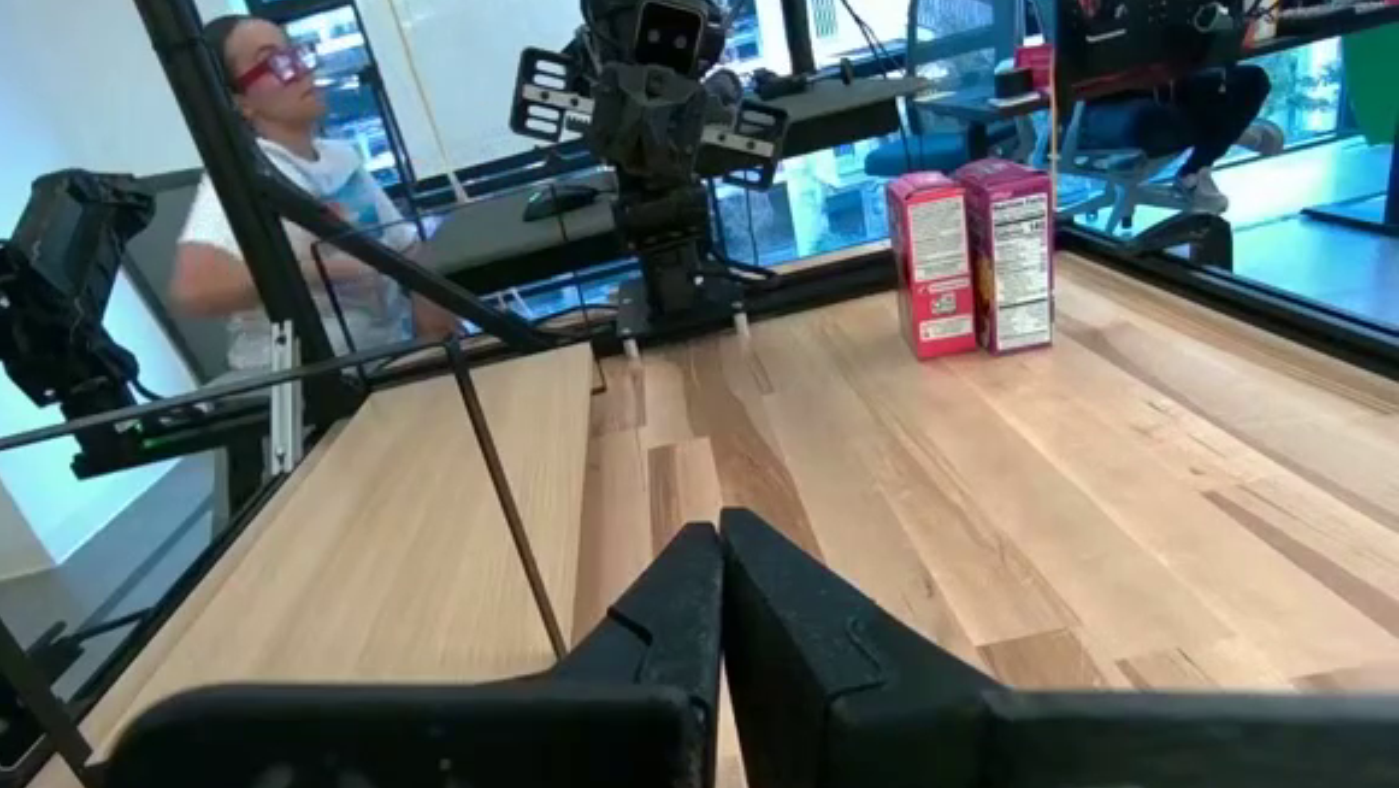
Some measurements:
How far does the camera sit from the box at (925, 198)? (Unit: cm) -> Estimated at 54 centimetres.
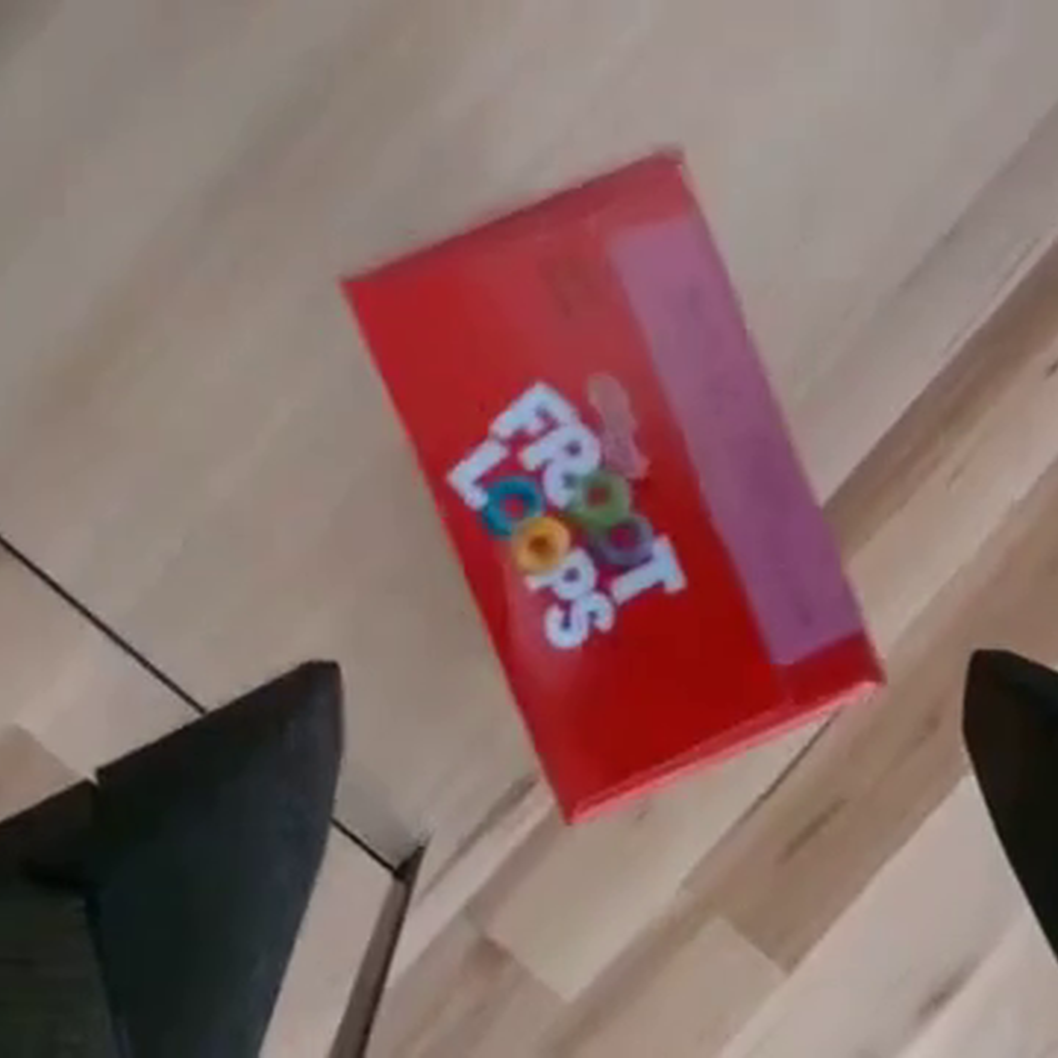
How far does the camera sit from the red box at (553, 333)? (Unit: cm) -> Estimated at 11 centimetres.
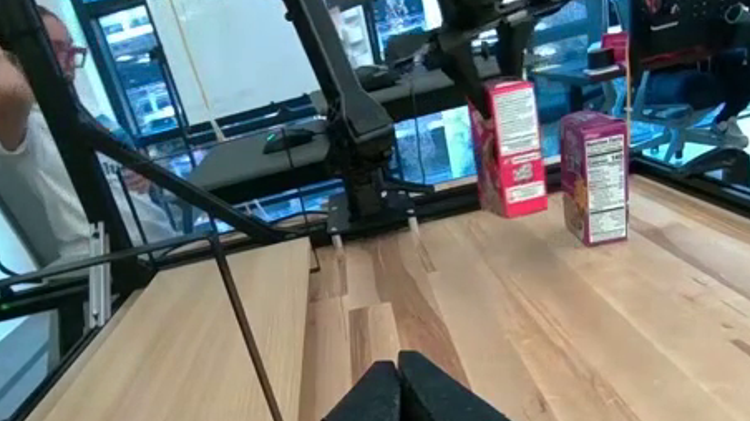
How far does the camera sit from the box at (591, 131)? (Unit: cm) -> Estimated at 51 centimetres.
